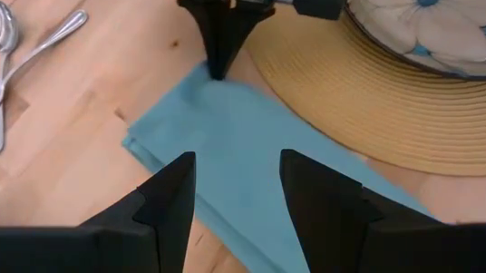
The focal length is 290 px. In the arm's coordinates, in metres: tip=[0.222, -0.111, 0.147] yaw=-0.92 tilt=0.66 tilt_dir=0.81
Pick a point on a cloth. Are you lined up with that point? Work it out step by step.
Cloth: pixel (216, 119)
Spot straight below the gripper: (246, 187)
Error right in the picture ≈ -0.027 m
Error up in the picture ≈ 0.062 m
Picture right, in the arm's axes = (cos(yaw), sin(yaw)) = (cos(-0.92), sin(-0.92)) = (0.606, -0.796)
Picture up, in the arm's axes = (-sin(yaw), cos(yaw)) = (0.796, 0.606)
Move = error right × picture right + error up × picture up = -0.027 × (0.606, -0.796) + 0.062 × (0.796, 0.606) = (0.033, 0.059) m
Goal = tip + move = (0.222, -0.111) + (0.033, 0.059) = (0.255, -0.052) m
Length of the move = √(0.033² + 0.059²) = 0.068 m
Lined up (within 0.02 m)? 0.068 ≥ 0.02, so no
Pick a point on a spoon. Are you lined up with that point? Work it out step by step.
Spoon: pixel (3, 33)
Spot straight below the gripper: (246, 187)
Error right in the picture ≈ -0.274 m
Error up in the picture ≈ 0.176 m
Picture right, in the arm's axes = (cos(yaw), sin(yaw)) = (cos(-0.92), sin(-0.92)) = (0.606, -0.796)
Picture up, in the arm's axes = (-sin(yaw), cos(yaw)) = (0.796, 0.606)
Move = error right × picture right + error up × picture up = -0.274 × (0.606, -0.796) + 0.176 × (0.796, 0.606) = (-0.026, 0.325) m
Goal = tip + move = (0.222, -0.111) + (-0.026, 0.325) = (0.196, 0.214) m
Length of the move = √((-0.026)² + 0.325²) = 0.326 m
Lined up (within 0.02 m)? 0.326 ≥ 0.02, so no
